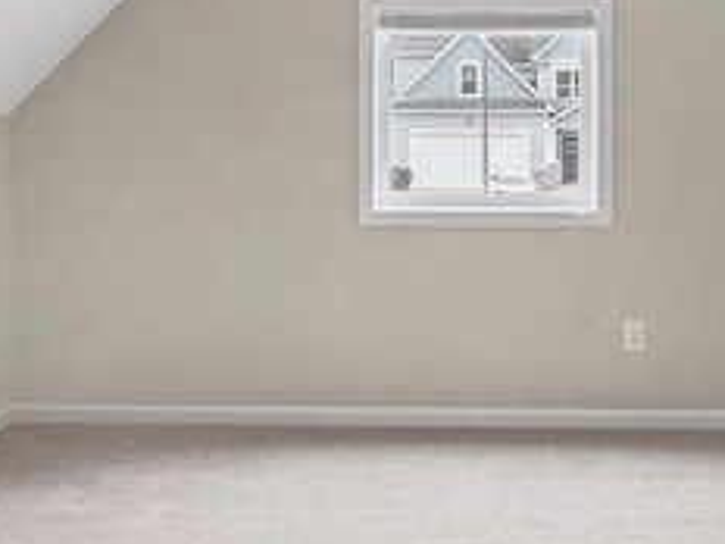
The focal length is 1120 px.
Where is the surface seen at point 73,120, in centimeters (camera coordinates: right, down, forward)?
(-113, -60, 445)

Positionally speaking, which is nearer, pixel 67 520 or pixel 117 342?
pixel 67 520

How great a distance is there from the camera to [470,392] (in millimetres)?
4424

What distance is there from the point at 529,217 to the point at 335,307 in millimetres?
832

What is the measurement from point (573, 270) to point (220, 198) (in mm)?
1401

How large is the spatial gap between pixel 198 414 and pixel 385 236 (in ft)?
3.29

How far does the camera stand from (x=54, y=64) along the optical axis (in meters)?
4.37

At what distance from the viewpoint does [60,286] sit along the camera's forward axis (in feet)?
14.8

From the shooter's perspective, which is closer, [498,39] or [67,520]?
[67,520]

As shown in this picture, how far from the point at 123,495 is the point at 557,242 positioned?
5.99 feet

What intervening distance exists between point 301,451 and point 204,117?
4.36ft

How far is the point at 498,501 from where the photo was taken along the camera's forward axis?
3.57 m

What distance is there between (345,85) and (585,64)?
94cm

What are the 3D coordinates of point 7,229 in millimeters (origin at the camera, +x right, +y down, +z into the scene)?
(-1377, -177, 4497)

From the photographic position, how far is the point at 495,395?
4411 mm

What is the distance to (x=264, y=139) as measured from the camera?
14.4 feet

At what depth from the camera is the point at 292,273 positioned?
4431mm

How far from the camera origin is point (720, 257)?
4.26 meters

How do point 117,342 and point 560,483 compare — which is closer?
point 560,483

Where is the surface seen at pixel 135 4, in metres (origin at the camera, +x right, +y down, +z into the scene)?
(-0.88, -1.05, 4.37)

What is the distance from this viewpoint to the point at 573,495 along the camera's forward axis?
143 inches
